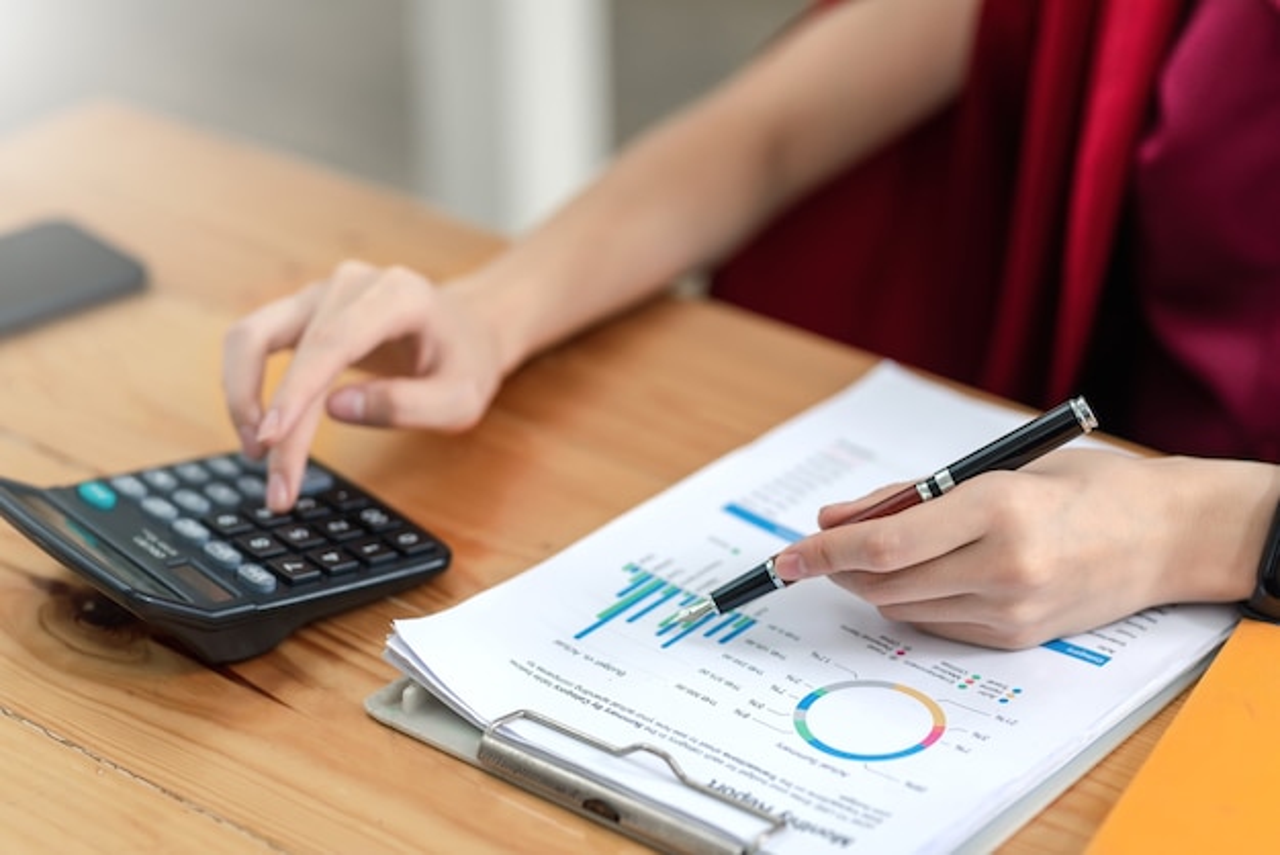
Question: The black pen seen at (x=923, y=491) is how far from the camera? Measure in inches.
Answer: Somewhere near 32.8 in.

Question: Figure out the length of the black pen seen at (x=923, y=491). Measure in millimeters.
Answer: Roughly 135 mm at its longest.

